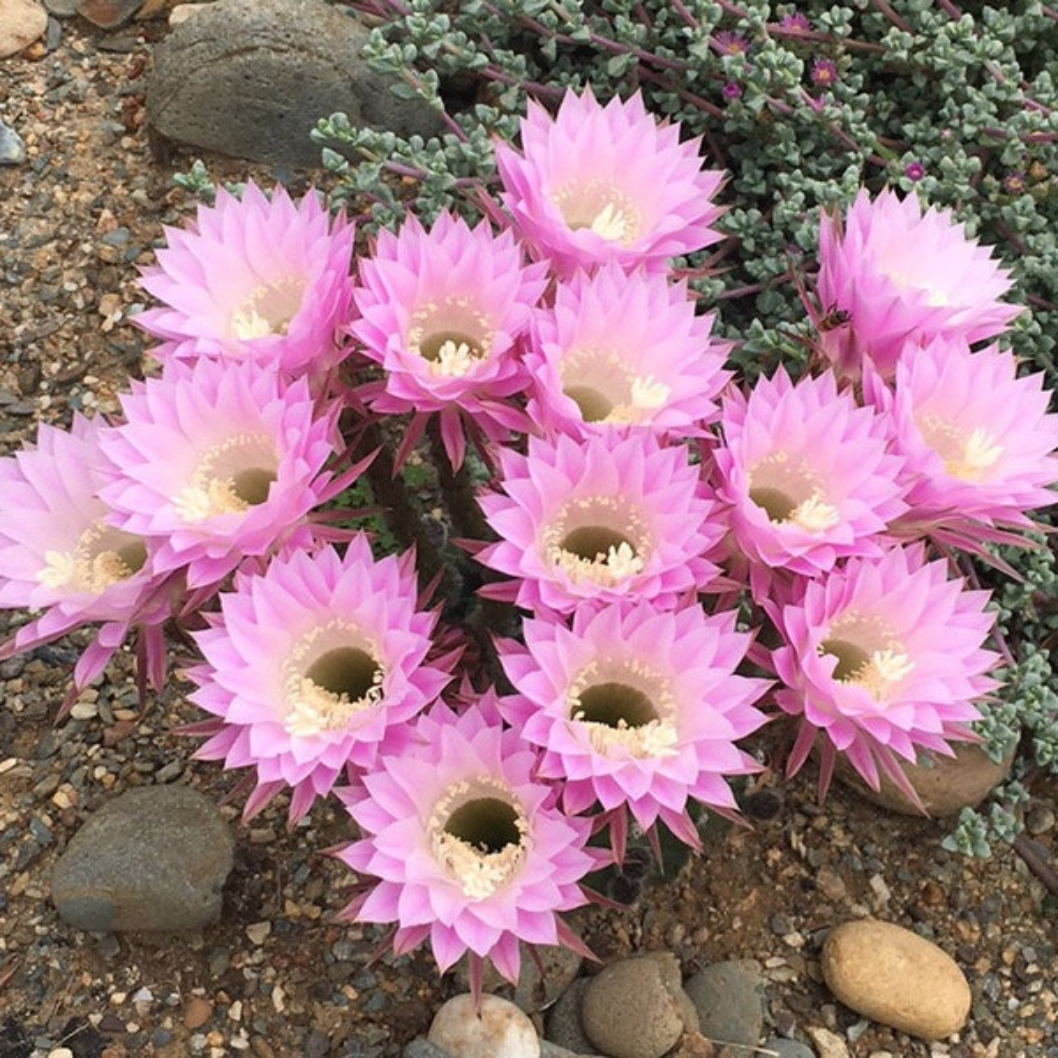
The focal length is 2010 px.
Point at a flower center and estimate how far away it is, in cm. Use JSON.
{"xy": [478, 836], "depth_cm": 71.3}
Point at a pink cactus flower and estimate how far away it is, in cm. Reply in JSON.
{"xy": [316, 670], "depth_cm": 71.7}
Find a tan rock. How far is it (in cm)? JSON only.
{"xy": [937, 782], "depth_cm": 97.1}
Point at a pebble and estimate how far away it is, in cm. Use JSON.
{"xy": [145, 863], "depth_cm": 88.1}
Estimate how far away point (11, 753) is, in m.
0.98
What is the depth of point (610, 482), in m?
0.70
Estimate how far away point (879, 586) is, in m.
0.71
